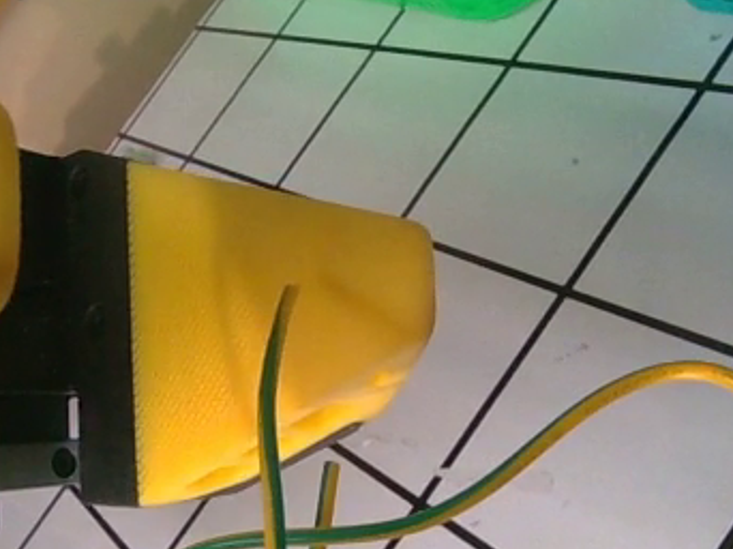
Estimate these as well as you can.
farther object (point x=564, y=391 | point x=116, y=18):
point x=116, y=18
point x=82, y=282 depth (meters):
0.141
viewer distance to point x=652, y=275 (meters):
0.325
